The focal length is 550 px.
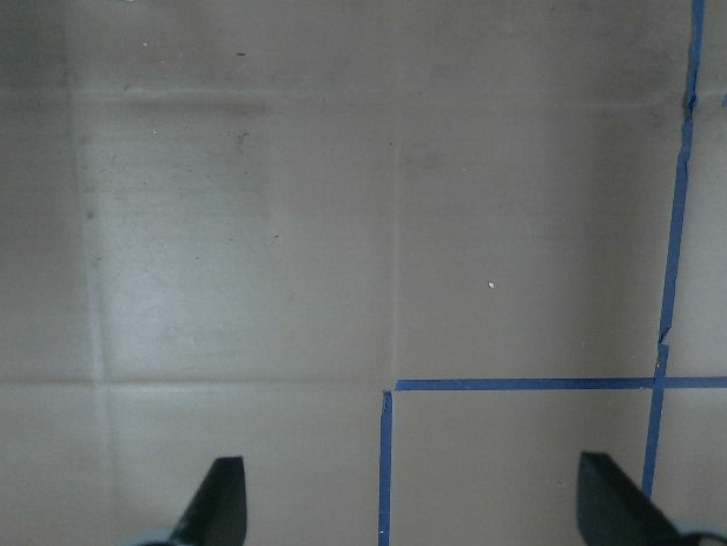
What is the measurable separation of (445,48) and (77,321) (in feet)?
1.198

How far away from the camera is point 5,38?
0.407m

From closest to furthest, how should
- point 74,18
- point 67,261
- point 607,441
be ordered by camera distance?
point 74,18
point 67,261
point 607,441

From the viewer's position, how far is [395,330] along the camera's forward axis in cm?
45.6

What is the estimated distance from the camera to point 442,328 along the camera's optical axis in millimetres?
456

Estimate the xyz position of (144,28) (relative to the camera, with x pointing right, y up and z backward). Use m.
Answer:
(-0.163, 0.182, -0.408)

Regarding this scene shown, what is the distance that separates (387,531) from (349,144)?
0.341 m

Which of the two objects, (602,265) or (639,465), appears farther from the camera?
(639,465)

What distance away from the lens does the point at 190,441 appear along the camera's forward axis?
472 millimetres

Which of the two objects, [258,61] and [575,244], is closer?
[258,61]

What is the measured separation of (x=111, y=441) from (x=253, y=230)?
223mm

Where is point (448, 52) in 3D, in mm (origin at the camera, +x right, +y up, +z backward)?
(64, 167, -414)

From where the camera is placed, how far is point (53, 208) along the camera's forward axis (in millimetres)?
432

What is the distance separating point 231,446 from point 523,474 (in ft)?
0.845

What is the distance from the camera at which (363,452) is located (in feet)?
1.563

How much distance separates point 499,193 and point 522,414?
19.1 cm

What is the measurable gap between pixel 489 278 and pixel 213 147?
0.797 ft

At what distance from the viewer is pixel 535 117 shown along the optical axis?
0.424 metres

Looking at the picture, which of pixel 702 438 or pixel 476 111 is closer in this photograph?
pixel 476 111

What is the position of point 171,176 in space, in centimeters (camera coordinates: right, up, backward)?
(-15.0, 7.6, -42.9)

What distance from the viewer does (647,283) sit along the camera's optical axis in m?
0.450

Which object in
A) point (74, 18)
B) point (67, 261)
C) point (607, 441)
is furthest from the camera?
point (607, 441)

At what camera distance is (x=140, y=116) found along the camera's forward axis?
420mm
